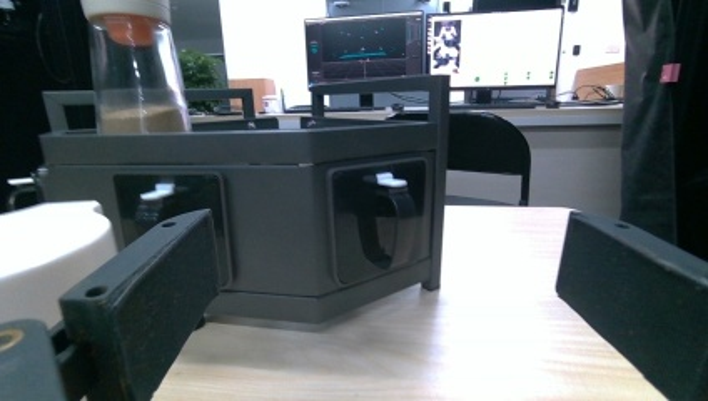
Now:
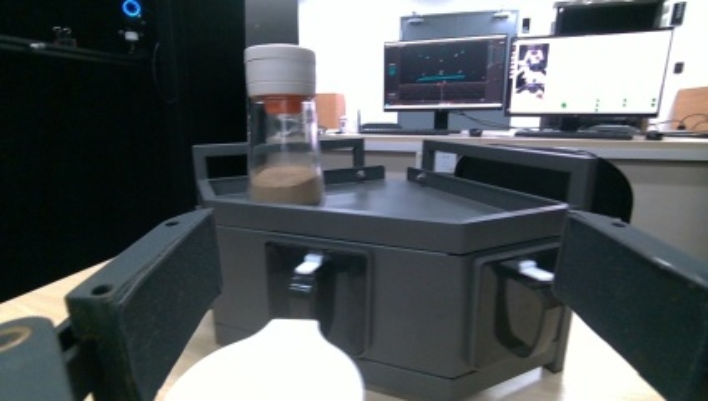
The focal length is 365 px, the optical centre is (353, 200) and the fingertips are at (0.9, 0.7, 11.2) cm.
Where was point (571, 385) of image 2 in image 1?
[448, 298]
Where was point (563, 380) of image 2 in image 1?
[440, 295]
